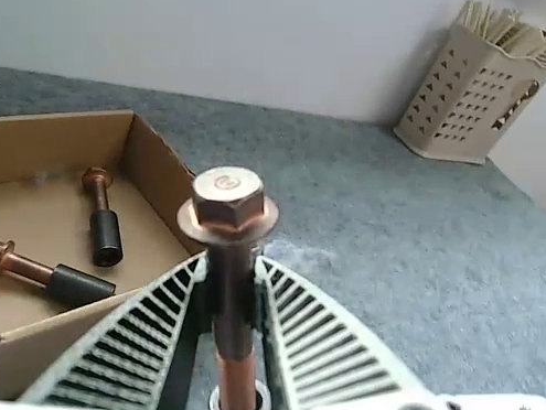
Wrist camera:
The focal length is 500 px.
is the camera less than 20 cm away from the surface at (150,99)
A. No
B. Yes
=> A.
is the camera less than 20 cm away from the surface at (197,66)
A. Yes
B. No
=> B.
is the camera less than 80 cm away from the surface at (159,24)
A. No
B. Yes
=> B.
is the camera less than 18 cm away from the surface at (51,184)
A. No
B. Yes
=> A.
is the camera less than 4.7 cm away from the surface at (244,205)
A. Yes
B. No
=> B.
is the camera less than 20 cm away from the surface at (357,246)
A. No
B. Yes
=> A.
